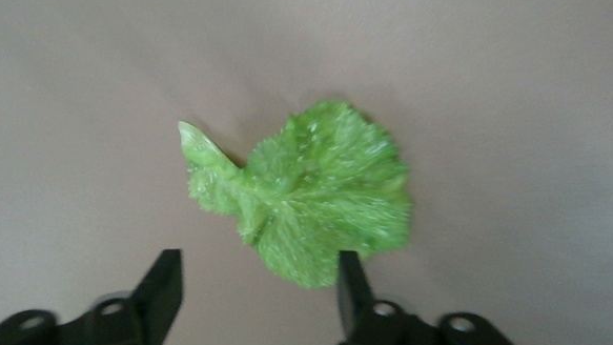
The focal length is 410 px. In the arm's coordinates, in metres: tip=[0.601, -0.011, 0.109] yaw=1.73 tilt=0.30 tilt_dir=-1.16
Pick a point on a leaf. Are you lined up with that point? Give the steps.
Leaf: pixel (313, 194)
Going straight down, the gripper lands at: (317, 196)
Error right in the picture ≈ -0.002 m
Error up in the picture ≈ 0.001 m
Picture right, in the arm's axes = (cos(yaw), sin(yaw)) = (cos(1.73), sin(1.73)) = (-0.159, 0.987)
Picture up, in the arm's axes = (-sin(yaw), cos(yaw)) = (-0.987, -0.159)
Move = error right × picture right + error up × picture up = -0.002 × (-0.159, 0.987) + 0.001 × (-0.987, -0.159) = (-0.001, -0.002) m
Goal = tip + move = (0.601, -0.011) + (-0.001, -0.002) = (0.600, -0.013) m
Length of the move = √((-0.001)² + (-0.002)²) = 0.002 m
Lined up (within 0.02 m)? 0.002 < 0.02, so yes
